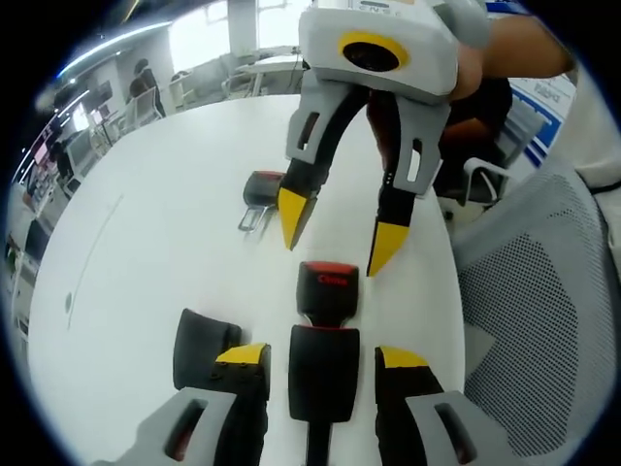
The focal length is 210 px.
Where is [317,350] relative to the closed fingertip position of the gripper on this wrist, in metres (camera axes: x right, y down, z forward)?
(-0.004, 0.009, 0.009)

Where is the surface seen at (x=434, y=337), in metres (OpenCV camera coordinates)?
(0.106, 0.082, 0.157)

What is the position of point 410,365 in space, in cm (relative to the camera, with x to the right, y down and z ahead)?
(4.3, 5.4, 7.8)

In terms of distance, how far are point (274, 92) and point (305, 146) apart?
2.20m

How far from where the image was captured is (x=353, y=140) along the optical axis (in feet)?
1.05

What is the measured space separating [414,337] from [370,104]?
0.648 ft

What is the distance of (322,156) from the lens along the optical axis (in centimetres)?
13.1

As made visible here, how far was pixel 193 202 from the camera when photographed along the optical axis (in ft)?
0.76

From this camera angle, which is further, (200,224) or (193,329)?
(200,224)

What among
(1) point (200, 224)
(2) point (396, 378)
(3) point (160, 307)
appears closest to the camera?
(2) point (396, 378)

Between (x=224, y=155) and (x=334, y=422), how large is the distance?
0.38m

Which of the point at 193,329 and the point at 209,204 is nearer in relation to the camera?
the point at 193,329

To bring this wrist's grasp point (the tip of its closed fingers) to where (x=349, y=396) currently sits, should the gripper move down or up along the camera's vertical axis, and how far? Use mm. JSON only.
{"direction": "down", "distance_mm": 43}

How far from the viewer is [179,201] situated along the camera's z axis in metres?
0.23

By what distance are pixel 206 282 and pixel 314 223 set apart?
0.13 m

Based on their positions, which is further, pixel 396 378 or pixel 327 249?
pixel 327 249

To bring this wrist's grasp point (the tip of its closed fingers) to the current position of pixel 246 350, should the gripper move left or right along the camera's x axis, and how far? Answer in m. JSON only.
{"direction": "left", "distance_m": 0.041}

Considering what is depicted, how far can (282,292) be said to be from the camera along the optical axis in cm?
17.7

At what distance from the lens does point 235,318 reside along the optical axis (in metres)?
0.16

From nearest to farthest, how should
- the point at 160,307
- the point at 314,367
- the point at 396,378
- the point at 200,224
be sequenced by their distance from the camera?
the point at 396,378
the point at 314,367
the point at 160,307
the point at 200,224

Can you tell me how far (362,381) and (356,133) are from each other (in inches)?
14.87

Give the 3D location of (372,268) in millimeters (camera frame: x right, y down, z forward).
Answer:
(39, 14, 146)

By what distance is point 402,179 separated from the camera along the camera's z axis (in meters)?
0.11

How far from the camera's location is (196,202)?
0.762 ft

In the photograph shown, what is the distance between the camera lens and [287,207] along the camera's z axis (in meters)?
0.14

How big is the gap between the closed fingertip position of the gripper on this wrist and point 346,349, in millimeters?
21
